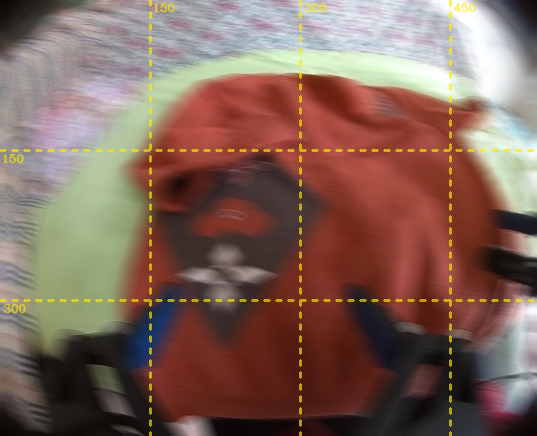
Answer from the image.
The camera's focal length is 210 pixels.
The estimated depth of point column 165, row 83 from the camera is 0.451 meters.
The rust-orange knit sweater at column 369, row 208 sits 0.175 meters from the camera.
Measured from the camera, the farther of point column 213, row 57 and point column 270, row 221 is point column 213, row 57.
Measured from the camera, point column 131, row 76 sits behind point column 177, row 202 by 0.267 meters.
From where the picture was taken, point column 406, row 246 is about 0.149 meters away.
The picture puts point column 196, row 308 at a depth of 0.153 meters.
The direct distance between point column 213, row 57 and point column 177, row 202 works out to 0.562 meters.
